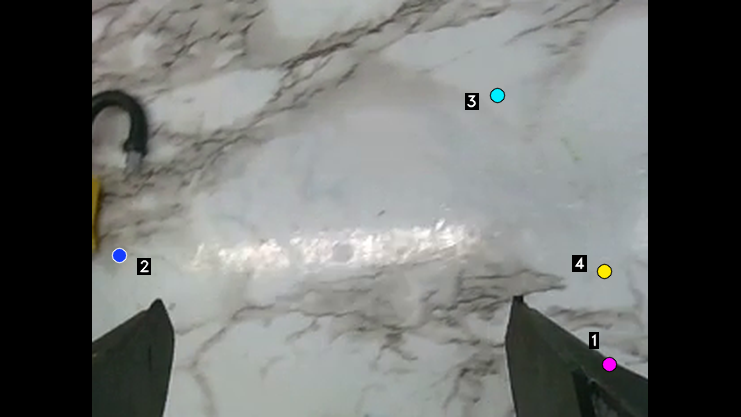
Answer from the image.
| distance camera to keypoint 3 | 269 millimetres. |
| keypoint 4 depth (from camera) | 247 millimetres. |
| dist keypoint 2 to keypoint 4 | 211 millimetres. |
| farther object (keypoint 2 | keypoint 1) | Keypoint 2. |
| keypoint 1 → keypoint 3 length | 174 millimetres. |
